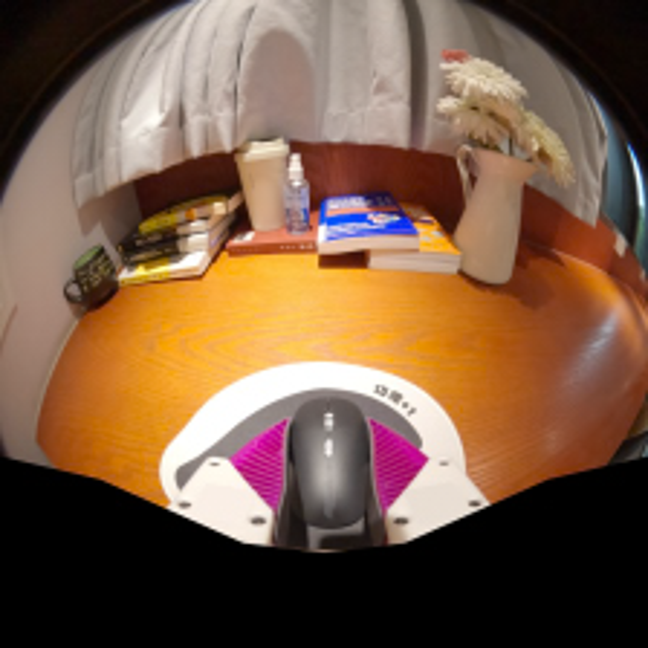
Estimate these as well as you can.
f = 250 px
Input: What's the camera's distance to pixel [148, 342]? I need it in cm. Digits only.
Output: 27.4
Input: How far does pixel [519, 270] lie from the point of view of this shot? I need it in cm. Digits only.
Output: 39.0
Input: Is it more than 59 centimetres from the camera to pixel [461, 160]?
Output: no
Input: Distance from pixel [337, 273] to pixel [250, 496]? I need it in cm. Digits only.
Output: 32.5
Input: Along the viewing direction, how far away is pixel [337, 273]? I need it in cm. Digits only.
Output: 36.4
